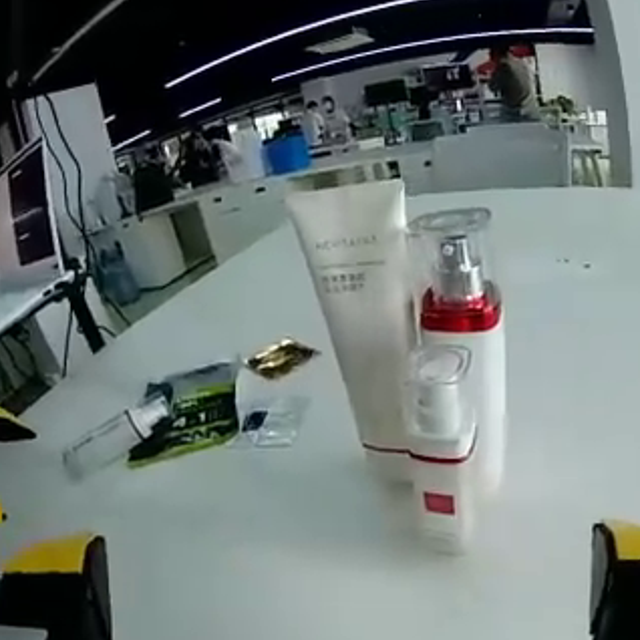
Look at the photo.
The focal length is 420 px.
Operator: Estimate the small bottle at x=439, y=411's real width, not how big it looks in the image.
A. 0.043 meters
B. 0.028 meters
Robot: B
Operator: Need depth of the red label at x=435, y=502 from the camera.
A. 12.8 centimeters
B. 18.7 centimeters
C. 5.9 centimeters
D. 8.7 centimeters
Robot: B
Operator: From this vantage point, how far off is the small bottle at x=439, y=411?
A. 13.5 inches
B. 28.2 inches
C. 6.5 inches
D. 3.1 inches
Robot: C
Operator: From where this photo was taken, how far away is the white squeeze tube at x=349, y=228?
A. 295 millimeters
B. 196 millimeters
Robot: B
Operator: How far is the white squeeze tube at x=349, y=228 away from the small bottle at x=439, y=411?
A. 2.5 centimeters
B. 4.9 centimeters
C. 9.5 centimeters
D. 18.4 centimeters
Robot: C
